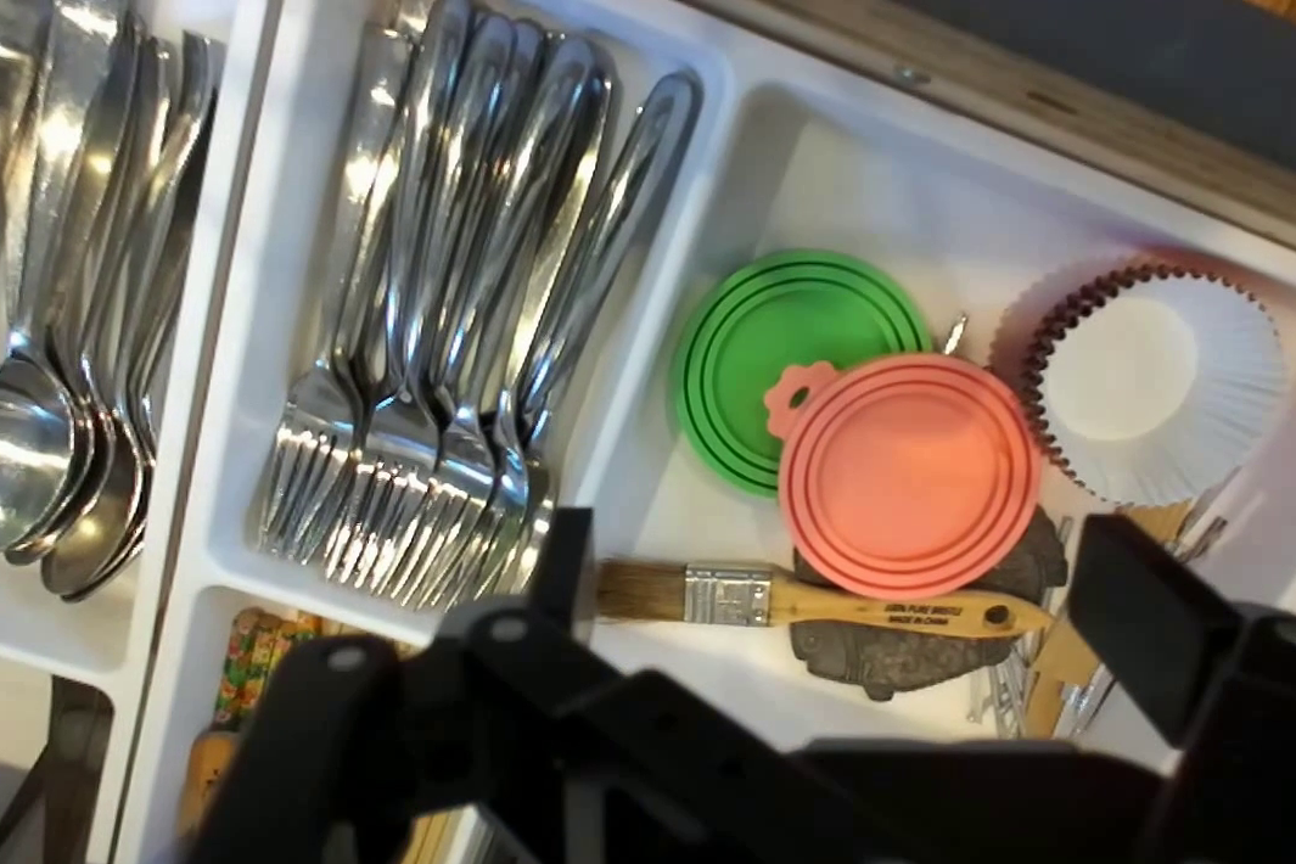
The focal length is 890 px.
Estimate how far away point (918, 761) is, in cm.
9.4
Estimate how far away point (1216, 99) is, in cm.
20.9
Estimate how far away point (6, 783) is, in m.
0.378
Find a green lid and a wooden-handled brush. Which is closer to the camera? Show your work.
Green lid: at (807, 308), depth ≈ 30.0 cm
Wooden-handled brush: at (747, 594), depth ≈ 33.0 cm
Comparison: 30.0 < 33.0
Answer: green lid
